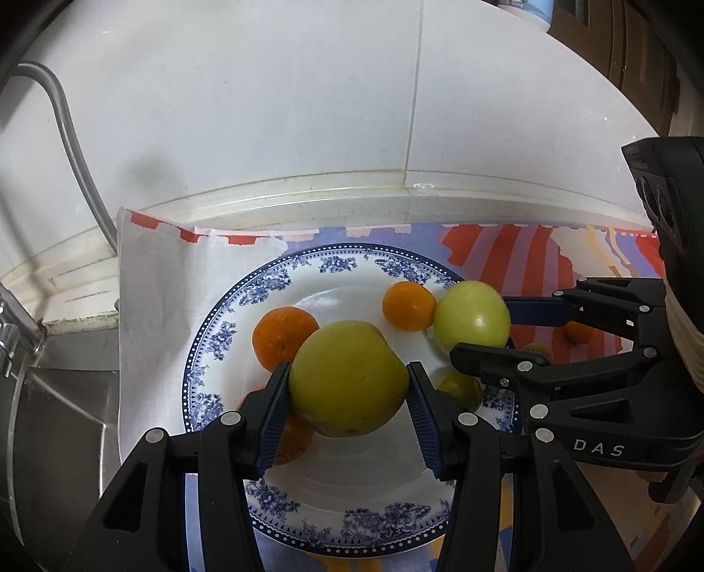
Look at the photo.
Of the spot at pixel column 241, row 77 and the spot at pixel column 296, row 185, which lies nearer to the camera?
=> the spot at pixel column 241, row 77
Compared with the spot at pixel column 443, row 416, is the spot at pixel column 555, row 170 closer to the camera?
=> no
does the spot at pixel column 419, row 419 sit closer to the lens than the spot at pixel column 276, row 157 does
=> yes
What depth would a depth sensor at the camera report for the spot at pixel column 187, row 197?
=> 20.1 centimetres
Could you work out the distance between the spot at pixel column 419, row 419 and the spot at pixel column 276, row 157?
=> 21.0 centimetres
